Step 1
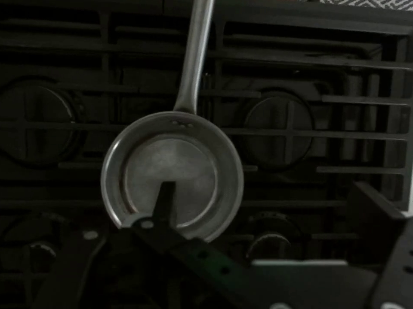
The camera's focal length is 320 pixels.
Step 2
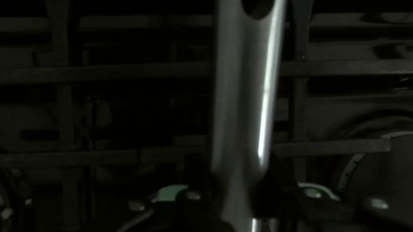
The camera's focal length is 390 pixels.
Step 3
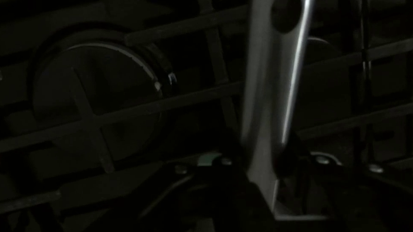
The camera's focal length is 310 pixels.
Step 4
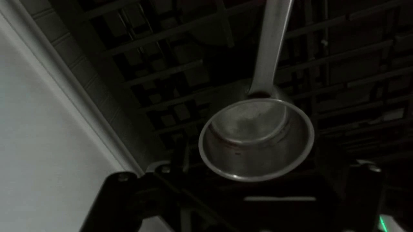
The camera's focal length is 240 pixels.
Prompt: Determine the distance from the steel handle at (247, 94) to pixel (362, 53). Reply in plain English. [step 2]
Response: Just about 185 millimeters.

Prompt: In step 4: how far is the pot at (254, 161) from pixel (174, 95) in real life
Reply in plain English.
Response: Straight line: 176 millimeters.

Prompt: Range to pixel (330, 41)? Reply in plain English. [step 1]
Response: 476 millimeters.

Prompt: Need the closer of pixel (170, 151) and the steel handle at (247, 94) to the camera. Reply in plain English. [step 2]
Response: The steel handle at (247, 94) is closest.

